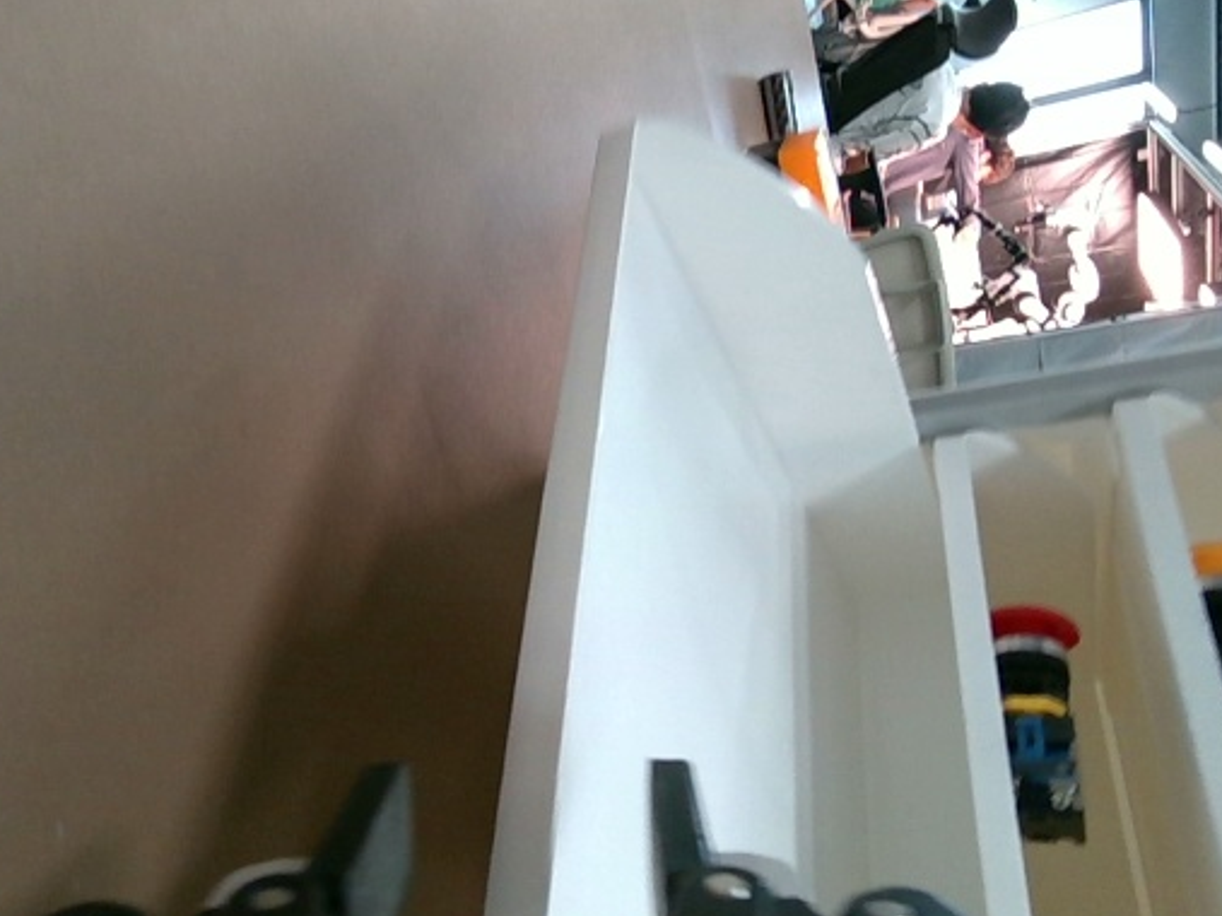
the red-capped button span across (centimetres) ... 2.3
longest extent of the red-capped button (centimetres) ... 8.1
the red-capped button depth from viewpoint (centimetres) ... 32.8
